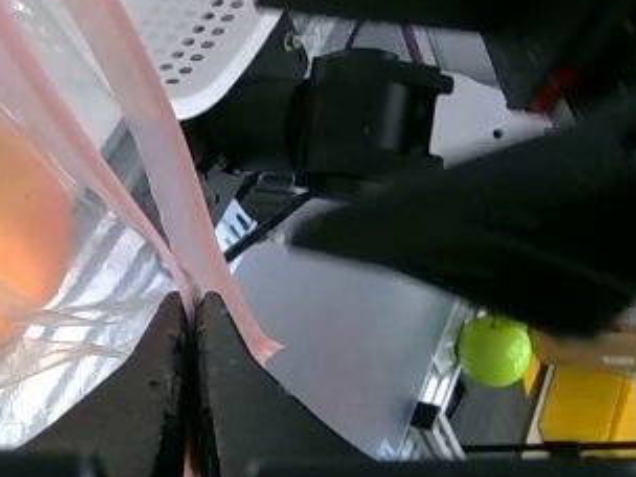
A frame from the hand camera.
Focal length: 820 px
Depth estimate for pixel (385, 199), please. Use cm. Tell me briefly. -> 18.9 centimetres from the camera.
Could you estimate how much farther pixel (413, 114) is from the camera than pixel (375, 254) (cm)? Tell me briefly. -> Pixel (413, 114) sits 28.0 centimetres further back.
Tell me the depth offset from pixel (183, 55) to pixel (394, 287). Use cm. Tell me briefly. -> 38.7 centimetres farther.
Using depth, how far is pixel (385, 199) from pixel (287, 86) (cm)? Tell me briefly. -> 33.3 centimetres
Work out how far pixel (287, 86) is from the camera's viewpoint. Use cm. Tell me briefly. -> Roughly 50.9 centimetres.
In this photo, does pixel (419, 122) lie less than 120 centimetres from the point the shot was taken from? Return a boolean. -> True
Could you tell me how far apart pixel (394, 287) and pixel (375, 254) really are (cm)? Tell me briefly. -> 62.0 centimetres
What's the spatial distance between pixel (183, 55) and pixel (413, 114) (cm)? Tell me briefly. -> Close to 13.8 centimetres.
